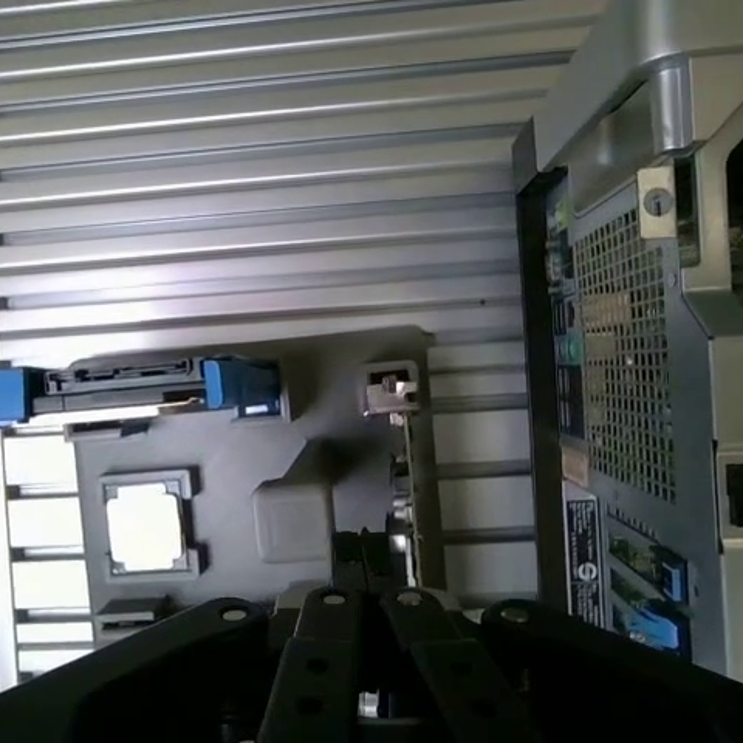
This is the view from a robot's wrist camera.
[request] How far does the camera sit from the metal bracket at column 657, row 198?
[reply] 20.2 cm.
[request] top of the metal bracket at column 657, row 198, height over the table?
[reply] 15.2 cm.
